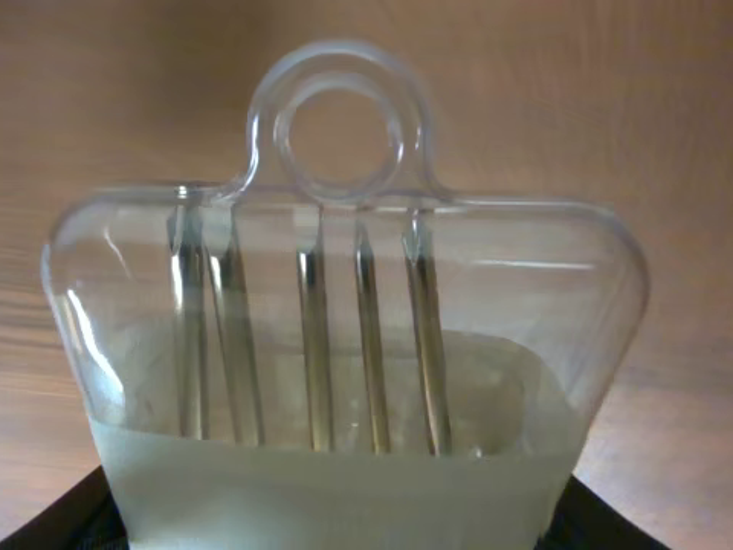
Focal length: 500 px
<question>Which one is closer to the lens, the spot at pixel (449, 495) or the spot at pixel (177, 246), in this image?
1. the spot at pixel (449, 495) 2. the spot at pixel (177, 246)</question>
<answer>1</answer>
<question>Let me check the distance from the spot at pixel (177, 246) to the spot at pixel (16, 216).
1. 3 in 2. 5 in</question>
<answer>1</answer>
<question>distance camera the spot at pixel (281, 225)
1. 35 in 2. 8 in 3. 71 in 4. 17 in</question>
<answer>2</answer>
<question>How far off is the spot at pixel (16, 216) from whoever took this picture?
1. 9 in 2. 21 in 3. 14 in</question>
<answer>1</answer>
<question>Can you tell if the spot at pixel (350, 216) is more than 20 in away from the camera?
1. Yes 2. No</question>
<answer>2</answer>
